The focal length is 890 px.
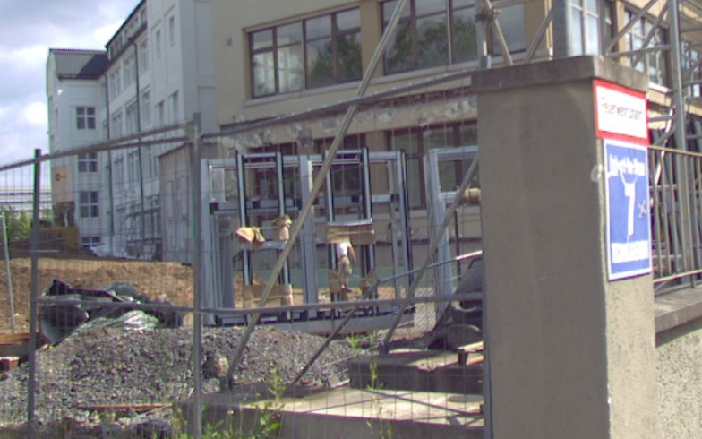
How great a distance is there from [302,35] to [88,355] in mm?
21897

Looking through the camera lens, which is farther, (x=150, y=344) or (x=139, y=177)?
(x=139, y=177)

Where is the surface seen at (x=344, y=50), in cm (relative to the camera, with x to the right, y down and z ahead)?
(-24, -679, 3680)

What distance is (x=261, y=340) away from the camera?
9.32 m

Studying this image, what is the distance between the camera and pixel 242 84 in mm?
32029

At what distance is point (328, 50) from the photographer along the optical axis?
36342 millimetres

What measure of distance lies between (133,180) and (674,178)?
55312 mm

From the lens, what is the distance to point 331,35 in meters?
33.3

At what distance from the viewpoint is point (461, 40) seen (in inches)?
1315

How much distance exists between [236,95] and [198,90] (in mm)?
12568

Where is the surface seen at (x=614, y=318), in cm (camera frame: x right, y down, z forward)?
(249, 90, 833)

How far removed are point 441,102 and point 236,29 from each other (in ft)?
29.6

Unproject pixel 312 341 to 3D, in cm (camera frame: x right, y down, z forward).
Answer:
(-41, 127, 967)

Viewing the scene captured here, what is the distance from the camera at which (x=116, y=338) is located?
1041 cm

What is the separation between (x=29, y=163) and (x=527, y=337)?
411 centimetres

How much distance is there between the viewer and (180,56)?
1727 inches

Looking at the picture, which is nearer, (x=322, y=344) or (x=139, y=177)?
(x=322, y=344)

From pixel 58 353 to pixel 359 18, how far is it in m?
20.6

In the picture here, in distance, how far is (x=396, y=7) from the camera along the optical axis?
5269 millimetres

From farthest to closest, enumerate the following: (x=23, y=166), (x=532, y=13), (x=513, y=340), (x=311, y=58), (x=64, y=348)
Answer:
(x=311, y=58) → (x=532, y=13) → (x=64, y=348) → (x=513, y=340) → (x=23, y=166)

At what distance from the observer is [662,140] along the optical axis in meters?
33.4

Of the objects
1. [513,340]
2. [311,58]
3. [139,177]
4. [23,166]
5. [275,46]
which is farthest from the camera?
[139,177]

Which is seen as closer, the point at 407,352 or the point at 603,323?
the point at 603,323
